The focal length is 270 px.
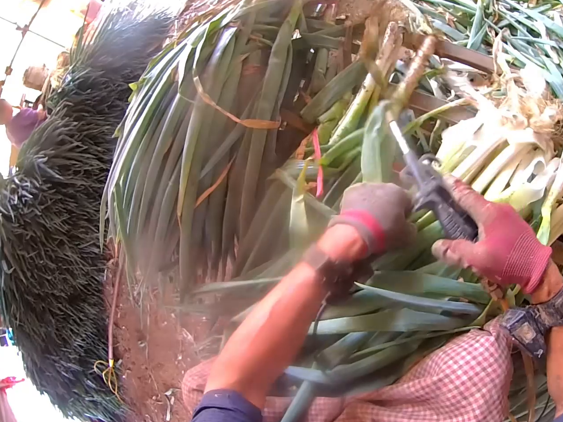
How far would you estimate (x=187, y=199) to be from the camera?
1.511ft

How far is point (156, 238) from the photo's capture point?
1.570ft

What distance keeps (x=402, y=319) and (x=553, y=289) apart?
0.596 ft

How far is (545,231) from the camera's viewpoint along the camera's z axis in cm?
25.1

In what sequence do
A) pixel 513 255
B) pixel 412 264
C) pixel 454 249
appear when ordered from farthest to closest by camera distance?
pixel 412 264 → pixel 454 249 → pixel 513 255

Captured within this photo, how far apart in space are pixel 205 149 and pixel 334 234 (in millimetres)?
279

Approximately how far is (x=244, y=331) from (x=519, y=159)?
478mm

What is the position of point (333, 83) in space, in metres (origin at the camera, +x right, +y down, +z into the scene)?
(0.088, -0.240, 0.463)

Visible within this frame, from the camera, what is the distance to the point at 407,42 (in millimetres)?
448

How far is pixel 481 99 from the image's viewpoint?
1.151 ft

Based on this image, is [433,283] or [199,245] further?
[199,245]

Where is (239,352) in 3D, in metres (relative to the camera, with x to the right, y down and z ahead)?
(-0.050, 0.146, 0.256)

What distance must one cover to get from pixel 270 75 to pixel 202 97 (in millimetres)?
125

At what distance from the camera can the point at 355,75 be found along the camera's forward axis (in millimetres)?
452

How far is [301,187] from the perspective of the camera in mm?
403

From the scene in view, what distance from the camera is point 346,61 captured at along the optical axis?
1.585 ft

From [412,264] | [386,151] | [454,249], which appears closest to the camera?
[454,249]

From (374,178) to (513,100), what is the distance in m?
0.316

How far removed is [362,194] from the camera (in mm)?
318

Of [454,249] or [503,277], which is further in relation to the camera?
[454,249]

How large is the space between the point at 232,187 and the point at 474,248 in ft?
1.269

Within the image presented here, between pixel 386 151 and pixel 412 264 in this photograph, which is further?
pixel 386 151

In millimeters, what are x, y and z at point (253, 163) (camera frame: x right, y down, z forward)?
(-50, -81, 467)
